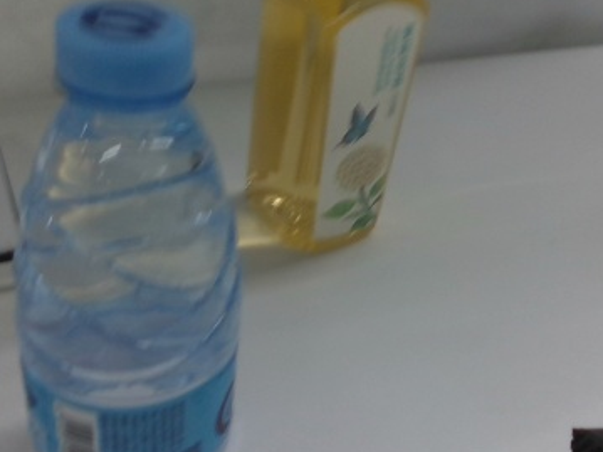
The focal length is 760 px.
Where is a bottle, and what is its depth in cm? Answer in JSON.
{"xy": [167, 400], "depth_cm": 21.5}
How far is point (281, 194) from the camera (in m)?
0.362
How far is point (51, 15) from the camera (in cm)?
40.7
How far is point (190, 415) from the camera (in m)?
0.226
